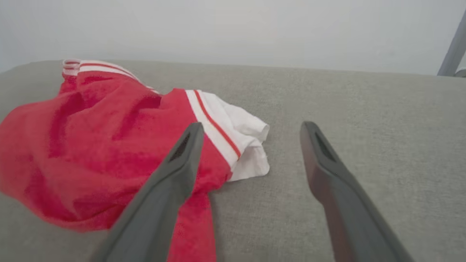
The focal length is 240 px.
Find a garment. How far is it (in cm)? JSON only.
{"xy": [80, 145], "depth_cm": 18.9}
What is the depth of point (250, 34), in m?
0.552
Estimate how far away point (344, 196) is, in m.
0.071
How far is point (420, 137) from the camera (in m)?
0.255
